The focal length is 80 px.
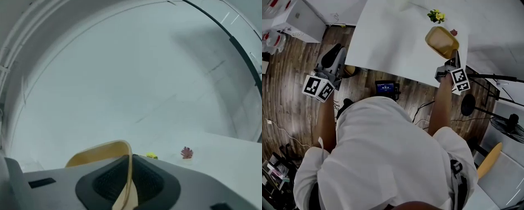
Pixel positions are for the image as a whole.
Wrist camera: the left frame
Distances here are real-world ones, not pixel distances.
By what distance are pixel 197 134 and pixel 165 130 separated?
0.242m

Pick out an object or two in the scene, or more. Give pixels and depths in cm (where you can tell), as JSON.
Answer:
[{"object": "red flower", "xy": [187, 153], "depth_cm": 30.9}, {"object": "container", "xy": [98, 155]}, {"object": "table", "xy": [231, 158]}]

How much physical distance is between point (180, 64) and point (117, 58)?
18.65 inches

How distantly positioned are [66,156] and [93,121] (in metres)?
0.436

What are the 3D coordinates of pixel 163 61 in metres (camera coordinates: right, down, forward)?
(0.242, -0.325, 0.561)

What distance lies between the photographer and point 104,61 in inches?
24.33

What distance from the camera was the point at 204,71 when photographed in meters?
0.513

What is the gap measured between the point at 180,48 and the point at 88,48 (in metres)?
0.822

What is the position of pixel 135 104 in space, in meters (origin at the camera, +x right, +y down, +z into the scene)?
(0.030, -0.006, 0.536)

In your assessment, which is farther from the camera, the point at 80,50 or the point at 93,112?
the point at 80,50

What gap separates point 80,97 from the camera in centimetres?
59.9

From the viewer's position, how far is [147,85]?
54.6cm

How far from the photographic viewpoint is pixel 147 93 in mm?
539

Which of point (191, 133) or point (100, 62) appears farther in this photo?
point (100, 62)

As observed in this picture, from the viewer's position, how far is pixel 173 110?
1.639ft

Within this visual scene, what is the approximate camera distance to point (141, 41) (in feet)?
2.006

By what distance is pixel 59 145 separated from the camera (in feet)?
1.864

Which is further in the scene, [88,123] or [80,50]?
[80,50]
